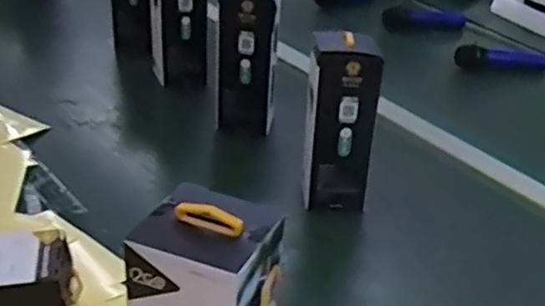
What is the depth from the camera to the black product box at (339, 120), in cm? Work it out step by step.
Opposite edges: (349, 31), (336, 208)
Real span parallel to the image plane ≈ 21.6 cm
Apparent span = √((349 - 336)² + (208 - 31)²) = 177 px
Focal length ≈ 670 px
Distance = focal length × real span / apparent span = 670 × 21.6 / 177 = 81.8 cm
